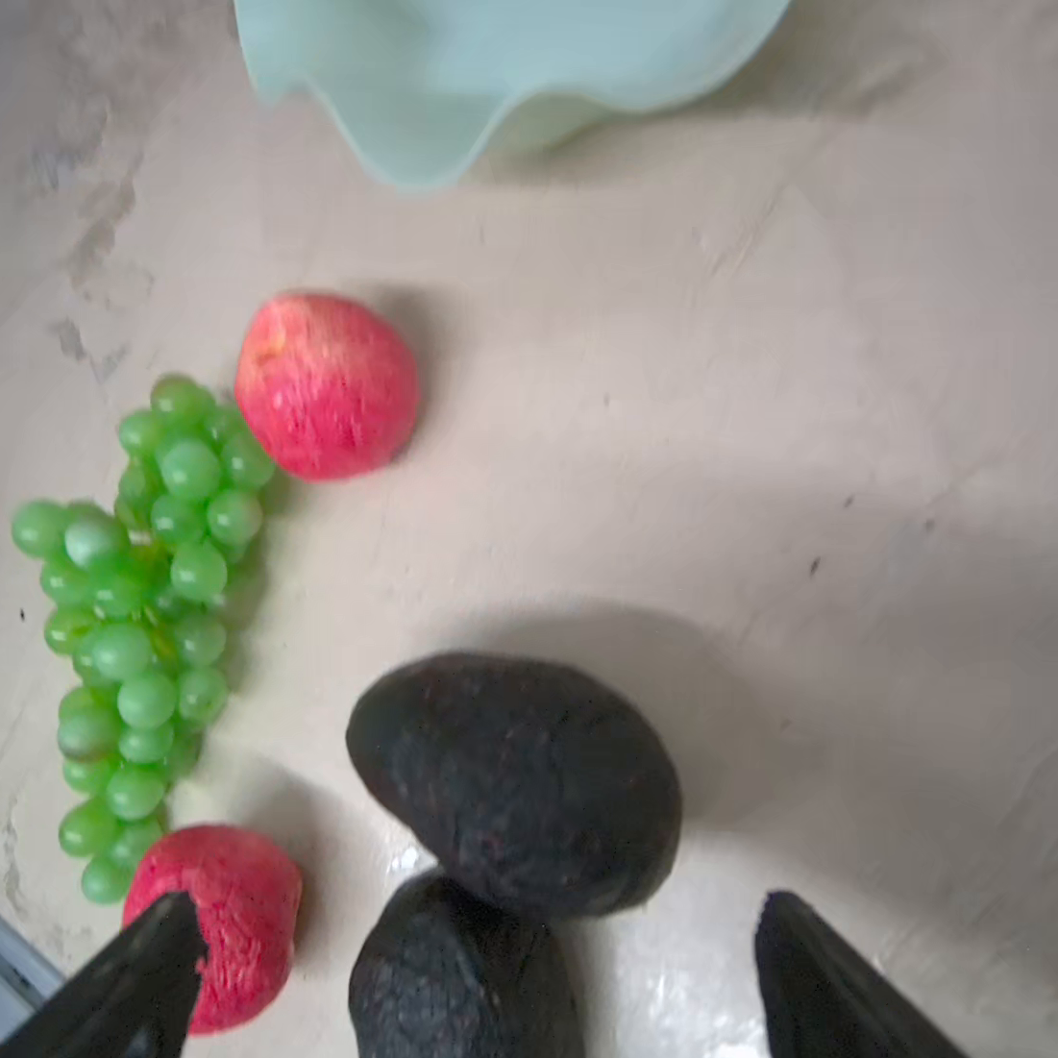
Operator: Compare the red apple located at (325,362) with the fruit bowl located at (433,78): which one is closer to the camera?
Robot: the red apple
